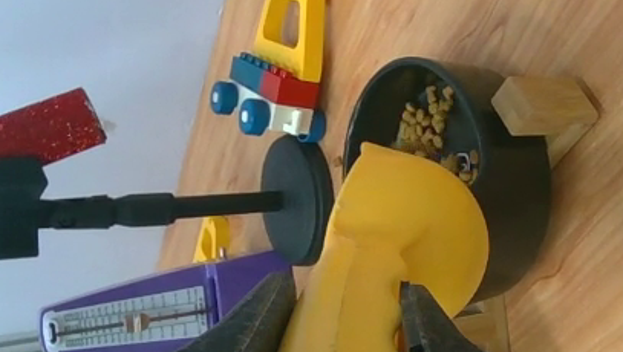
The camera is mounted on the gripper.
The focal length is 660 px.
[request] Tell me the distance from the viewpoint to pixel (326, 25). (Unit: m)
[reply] about 0.500 meters
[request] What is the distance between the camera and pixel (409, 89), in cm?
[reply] about 35.1 centimeters
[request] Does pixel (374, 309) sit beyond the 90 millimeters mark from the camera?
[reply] yes
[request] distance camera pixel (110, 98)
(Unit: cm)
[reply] about 74.0 centimeters
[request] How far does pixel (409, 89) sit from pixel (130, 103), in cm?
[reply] about 47.6 centimeters
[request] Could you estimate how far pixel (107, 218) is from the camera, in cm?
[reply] about 47.5 centimeters
